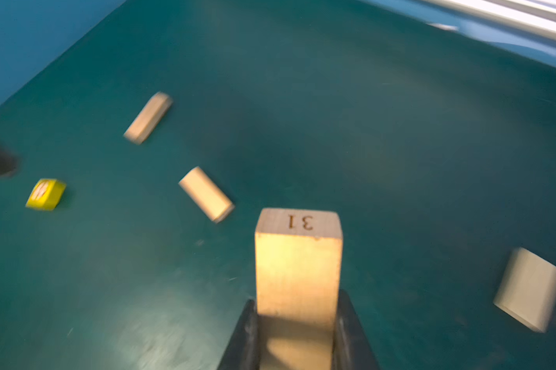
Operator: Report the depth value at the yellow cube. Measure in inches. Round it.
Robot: Roughly 15 in.
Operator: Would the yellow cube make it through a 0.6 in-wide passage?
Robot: No.
